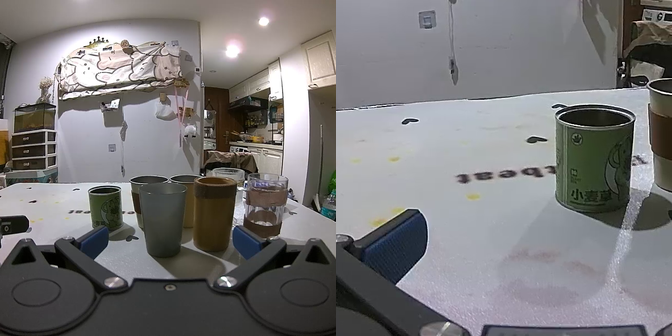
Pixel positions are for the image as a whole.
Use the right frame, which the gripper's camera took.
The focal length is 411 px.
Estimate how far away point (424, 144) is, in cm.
51.7
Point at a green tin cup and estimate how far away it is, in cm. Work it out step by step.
Position in the image: (594, 159)
Edge pixels: (555, 159), (631, 159)
Size in pixels = 631 − 555 = 76 px
Real size ≈ 6.7 cm
Depth = focal length × real size / size in pixels = 411 × 6.7 / 76 = 36.2 cm
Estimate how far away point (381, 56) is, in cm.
121.4
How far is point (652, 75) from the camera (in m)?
1.402
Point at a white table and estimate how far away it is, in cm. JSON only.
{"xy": [344, 189], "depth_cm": 38.1}
